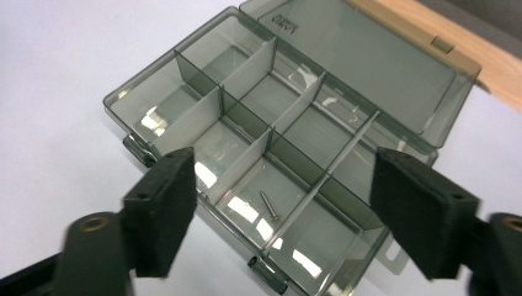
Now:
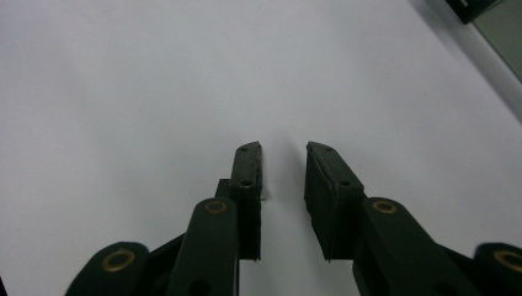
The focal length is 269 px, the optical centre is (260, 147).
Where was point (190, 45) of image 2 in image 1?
out of view
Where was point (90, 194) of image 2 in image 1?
out of view
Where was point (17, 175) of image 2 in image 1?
out of view
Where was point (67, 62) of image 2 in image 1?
out of view
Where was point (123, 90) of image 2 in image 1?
out of view
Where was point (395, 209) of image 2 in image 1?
on the gripper
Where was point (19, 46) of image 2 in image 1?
out of view
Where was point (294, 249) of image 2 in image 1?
out of view
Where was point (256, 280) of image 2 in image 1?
out of view
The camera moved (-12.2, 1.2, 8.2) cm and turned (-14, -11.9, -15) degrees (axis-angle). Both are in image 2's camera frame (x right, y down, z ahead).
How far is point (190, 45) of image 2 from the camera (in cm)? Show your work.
Same point in image 1: out of view, so can't triangulate
Estimated depth ~ 13.7 cm
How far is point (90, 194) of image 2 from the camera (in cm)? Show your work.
Same point in image 1: out of view, so can't triangulate
Estimated depth ~ 12.8 cm
